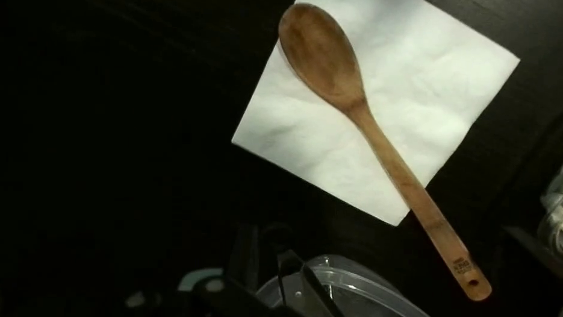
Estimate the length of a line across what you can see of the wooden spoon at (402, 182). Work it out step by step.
Actual size ≈ 29.6 cm
Opposite edges: (290, 7), (477, 300)
Size in pixels = √((477 - 290)² + (300 - 7)²) = 348 px
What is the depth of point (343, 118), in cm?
35.9
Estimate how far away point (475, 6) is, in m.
0.320
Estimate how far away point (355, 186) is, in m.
0.379
